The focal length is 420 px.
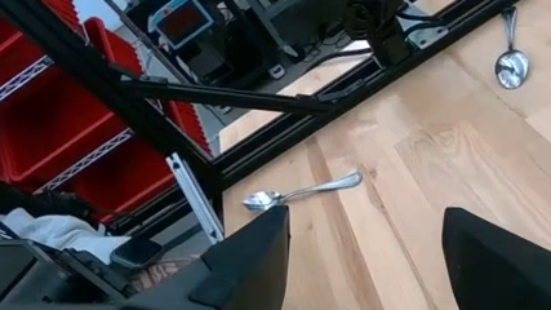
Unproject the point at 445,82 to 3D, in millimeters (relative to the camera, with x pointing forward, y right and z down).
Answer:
(559, 240, -103)

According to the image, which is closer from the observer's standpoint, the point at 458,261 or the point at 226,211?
the point at 458,261

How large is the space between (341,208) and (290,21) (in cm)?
242.2

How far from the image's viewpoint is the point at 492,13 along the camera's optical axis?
1.920 feet

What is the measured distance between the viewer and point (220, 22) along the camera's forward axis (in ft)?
8.894

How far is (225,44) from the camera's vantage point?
9.448 feet

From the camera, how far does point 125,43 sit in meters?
1.824

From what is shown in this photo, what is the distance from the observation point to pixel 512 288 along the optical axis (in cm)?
6.9

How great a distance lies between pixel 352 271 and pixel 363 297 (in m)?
0.035

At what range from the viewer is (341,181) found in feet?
1.796

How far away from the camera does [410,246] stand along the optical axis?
1.400 feet

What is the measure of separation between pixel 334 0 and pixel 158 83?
92.20 inches

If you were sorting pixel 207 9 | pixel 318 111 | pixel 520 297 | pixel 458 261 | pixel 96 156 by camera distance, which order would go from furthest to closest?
pixel 207 9 > pixel 96 156 > pixel 318 111 > pixel 458 261 > pixel 520 297

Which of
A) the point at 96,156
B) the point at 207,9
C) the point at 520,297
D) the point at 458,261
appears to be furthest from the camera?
the point at 207,9

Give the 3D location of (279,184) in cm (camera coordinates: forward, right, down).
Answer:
(63.3, 0.8, 4.3)

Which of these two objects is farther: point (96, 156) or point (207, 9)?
point (207, 9)

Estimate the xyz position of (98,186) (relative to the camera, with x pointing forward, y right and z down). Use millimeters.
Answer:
(1834, -724, 130)

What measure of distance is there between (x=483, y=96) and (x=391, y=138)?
0.129 meters

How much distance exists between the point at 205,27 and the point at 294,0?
592mm

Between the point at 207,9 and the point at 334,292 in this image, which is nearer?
the point at 334,292

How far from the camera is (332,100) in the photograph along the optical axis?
0.649 m

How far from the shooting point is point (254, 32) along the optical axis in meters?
2.790

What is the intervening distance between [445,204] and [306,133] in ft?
0.931
